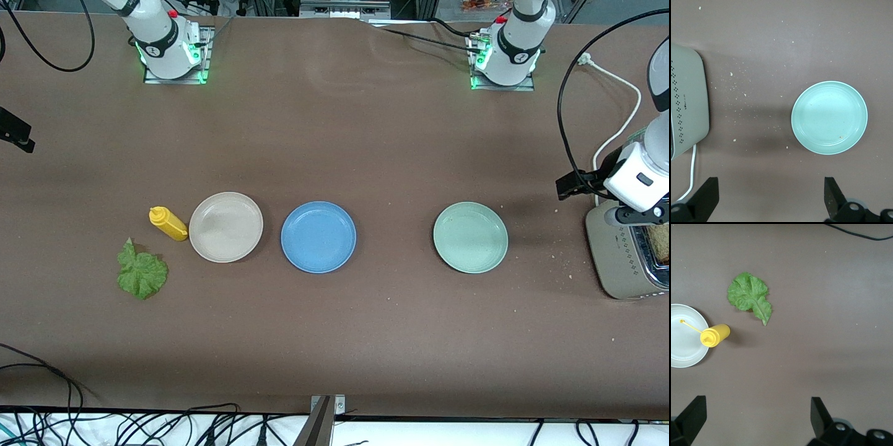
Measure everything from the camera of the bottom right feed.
Wrist camera up/down from the gripper axis toward the lettuce near (750, 296):
up
the lettuce near (750, 296) offset from gripper (L/R):
left: 0.052 m
the lettuce near (750, 296) offset from fingertips along pointing direction:
0.405 m
